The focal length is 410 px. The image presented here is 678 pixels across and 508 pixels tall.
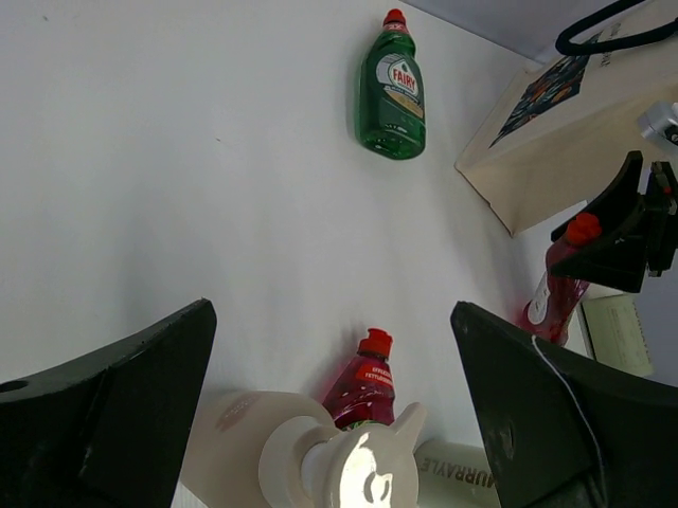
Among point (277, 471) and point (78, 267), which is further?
point (78, 267)

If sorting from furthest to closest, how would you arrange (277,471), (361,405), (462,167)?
(462,167)
(361,405)
(277,471)

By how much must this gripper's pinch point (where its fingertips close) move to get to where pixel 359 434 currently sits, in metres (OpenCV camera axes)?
(0.010, 0.052, 0.018)

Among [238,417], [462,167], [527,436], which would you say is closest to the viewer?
[527,436]

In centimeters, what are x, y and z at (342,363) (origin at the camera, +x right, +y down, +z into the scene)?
(0.2, 10.4, 40.7)

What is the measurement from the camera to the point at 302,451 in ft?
0.64

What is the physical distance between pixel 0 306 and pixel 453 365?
1.413 ft

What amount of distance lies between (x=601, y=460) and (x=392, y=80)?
47.7cm

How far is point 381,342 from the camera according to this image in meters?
0.40

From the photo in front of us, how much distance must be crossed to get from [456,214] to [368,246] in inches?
6.47

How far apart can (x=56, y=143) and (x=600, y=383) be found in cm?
37.8

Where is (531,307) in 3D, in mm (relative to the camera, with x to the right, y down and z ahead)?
(238, 62, 514)

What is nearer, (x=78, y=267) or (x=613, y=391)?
(x=613, y=391)

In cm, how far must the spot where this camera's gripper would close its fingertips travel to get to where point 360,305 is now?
28.9

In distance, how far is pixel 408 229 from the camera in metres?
0.50

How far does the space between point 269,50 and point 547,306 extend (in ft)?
1.41

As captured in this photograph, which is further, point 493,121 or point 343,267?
point 493,121

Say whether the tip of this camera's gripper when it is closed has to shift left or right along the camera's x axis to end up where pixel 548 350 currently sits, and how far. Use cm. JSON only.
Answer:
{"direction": "right", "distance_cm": 5.1}

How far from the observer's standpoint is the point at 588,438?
71mm

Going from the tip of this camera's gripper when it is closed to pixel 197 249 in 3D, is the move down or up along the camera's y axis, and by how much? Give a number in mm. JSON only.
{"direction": "up", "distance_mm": 27}

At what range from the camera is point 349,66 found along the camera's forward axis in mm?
513

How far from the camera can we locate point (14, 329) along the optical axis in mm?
276

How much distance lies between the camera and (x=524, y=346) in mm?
99

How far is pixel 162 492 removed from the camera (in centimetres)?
10.5

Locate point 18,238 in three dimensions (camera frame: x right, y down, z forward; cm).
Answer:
(-22.8, -1.4, 29.0)

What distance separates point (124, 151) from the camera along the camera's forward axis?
343 mm

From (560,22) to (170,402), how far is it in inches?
34.43
